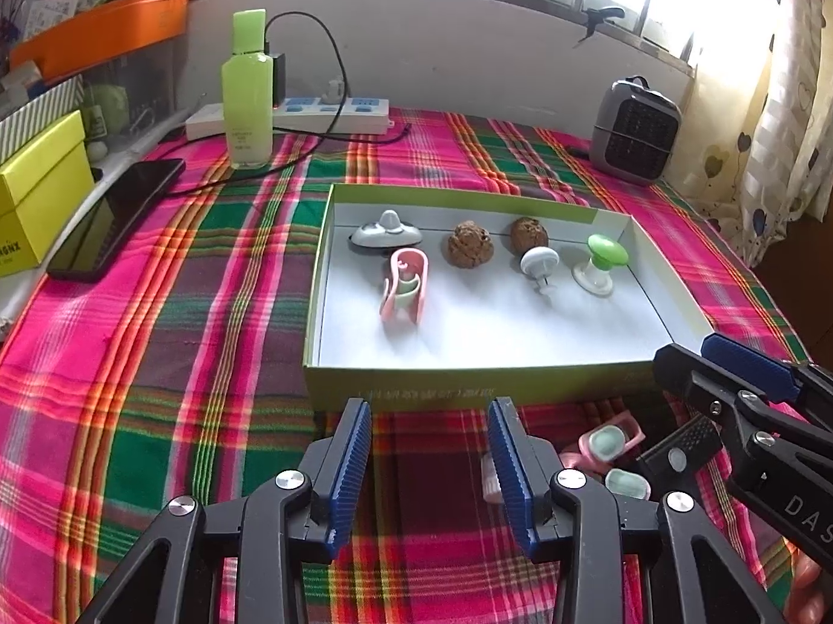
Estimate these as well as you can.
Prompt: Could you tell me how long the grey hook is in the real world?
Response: ~38 mm

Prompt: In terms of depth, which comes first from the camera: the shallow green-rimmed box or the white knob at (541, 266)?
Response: the shallow green-rimmed box

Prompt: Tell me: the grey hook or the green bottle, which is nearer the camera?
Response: the grey hook

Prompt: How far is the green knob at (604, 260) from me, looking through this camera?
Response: ~229 mm

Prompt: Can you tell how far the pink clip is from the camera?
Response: ~207 mm

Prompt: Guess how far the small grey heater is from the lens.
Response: ~378 mm

